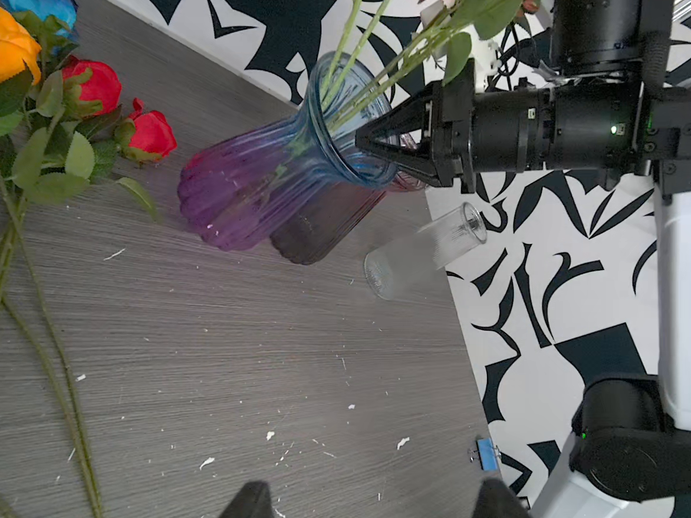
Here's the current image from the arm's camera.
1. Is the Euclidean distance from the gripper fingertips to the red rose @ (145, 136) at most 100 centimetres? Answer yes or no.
Yes
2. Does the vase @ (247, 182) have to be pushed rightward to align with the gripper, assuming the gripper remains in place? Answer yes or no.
Yes
